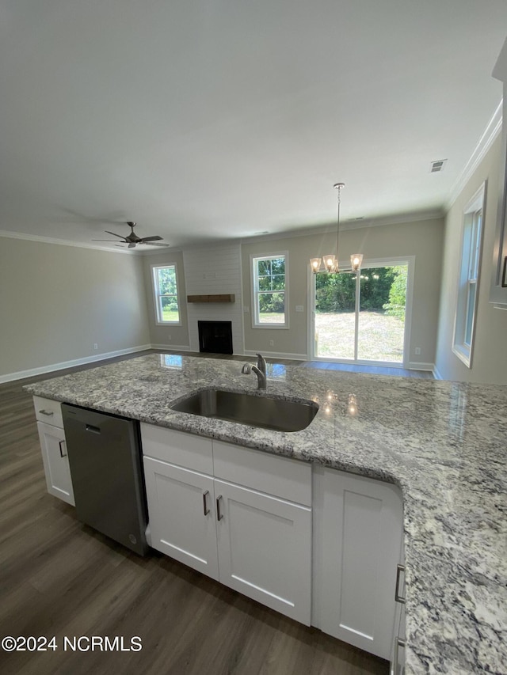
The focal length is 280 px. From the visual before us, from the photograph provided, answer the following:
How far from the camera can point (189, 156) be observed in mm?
2568

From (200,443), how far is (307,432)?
1.56 feet

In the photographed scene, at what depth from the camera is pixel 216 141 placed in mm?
2348

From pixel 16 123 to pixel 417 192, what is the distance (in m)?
4.24

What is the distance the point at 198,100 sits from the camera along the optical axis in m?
1.86

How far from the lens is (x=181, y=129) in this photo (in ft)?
7.09

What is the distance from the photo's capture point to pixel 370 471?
85 cm

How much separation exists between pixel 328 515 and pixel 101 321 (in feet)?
22.9

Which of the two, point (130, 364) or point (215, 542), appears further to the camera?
point (130, 364)

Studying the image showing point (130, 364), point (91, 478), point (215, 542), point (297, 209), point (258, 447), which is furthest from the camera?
point (297, 209)

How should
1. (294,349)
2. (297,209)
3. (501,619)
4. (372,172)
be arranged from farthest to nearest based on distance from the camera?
1. (294,349)
2. (297,209)
3. (372,172)
4. (501,619)

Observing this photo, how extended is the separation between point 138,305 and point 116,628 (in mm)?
7136

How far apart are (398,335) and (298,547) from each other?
16.2ft

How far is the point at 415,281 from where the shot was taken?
4.87 m

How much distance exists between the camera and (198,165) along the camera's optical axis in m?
2.75

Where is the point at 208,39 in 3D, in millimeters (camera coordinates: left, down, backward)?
(231, -1542, -1427)

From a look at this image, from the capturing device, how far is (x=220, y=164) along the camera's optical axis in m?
2.74

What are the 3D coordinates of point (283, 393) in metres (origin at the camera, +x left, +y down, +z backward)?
(-0.17, 0.31, -1.53)

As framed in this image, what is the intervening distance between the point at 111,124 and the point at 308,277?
4.27 meters

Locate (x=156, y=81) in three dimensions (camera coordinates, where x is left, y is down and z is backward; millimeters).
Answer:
(593, -1569, -1688)

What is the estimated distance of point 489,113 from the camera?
2.04 meters

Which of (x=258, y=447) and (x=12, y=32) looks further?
(x=12, y=32)

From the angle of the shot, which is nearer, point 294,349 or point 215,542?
point 215,542
